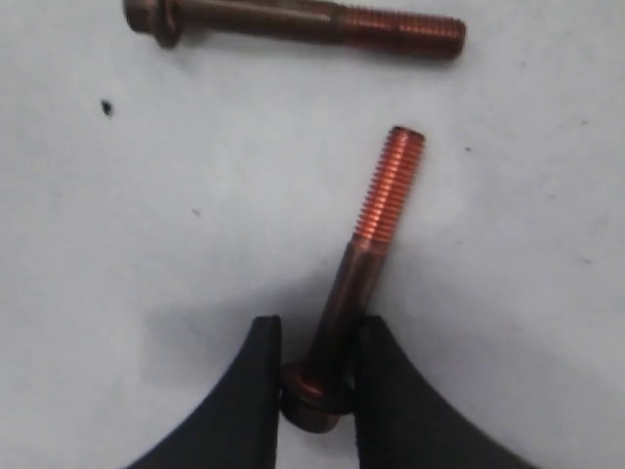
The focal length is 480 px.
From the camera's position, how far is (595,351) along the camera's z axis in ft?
0.40

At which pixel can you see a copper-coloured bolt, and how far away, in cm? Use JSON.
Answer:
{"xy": [386, 195], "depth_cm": 10.6}

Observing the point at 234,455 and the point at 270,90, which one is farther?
the point at 270,90

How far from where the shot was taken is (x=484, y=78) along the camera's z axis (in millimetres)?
113

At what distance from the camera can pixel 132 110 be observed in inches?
4.68

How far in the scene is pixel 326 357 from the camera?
0.358 feet

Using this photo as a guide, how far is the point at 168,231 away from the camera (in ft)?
0.40

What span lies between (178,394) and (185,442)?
0.07 m

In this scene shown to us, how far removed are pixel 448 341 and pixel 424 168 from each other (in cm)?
4.5

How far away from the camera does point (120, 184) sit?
0.12 m

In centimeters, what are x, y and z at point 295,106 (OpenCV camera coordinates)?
(-0.5, -2.6, 11.6)

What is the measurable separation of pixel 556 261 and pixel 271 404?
0.08 meters

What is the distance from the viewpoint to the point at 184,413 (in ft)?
0.43

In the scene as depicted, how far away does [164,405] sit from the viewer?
5.11 inches

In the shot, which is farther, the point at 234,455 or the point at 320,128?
the point at 320,128

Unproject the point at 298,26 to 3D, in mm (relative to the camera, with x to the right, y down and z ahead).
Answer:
(-4, -41, 106)

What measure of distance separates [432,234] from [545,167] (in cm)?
3.1
